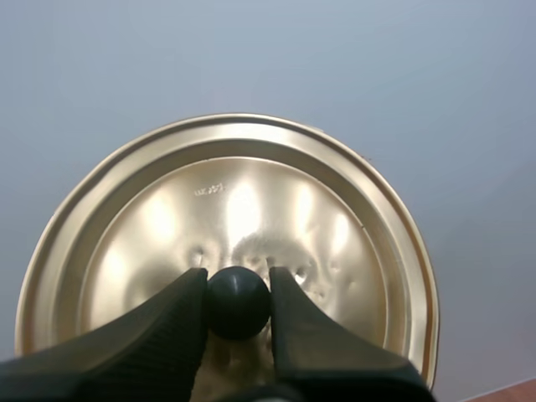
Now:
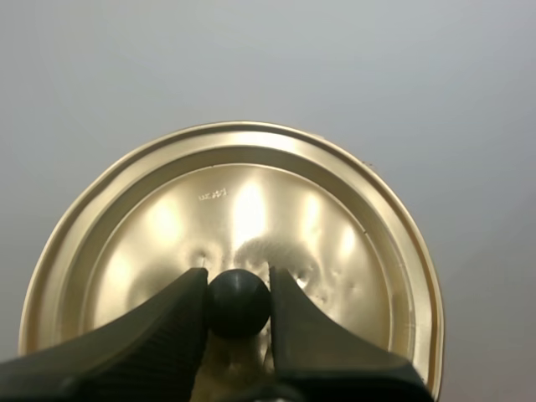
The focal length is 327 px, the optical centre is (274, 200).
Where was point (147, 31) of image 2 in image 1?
out of view
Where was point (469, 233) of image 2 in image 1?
[478, 184]
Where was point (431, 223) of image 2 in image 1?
[439, 173]
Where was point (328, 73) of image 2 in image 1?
out of view
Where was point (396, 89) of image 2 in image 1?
[411, 11]
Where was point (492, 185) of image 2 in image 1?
[509, 131]
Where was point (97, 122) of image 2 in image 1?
[44, 43]
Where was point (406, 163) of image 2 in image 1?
[416, 103]
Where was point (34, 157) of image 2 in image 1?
out of view
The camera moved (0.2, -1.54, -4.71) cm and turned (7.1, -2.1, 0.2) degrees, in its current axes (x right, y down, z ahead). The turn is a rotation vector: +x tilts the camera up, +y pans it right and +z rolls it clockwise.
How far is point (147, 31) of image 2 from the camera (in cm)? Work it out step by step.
Same point in image 1: out of view, so can't triangulate
Estimated depth ≈ 33.3 cm
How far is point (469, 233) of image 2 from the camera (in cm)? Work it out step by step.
Same point in image 1: (478, 184)
Lens distortion: small
With the camera's turn undone = (478, 184) rotated by (-7.1, 2.1, -0.2) degrees = (495, 224)
Disparity in x = 495 - 469 = 26 px
Pixels from centre = 495 - 274 = 221 px
Depth = (focal length * move right - pixels from centre * move ahead) / disparity = (327 * 0.2 - 221 * (-4.71)) / 26 = (65.4 - (-1040.91)) / 26 = 1106.31 / 26 = 42.6 cm
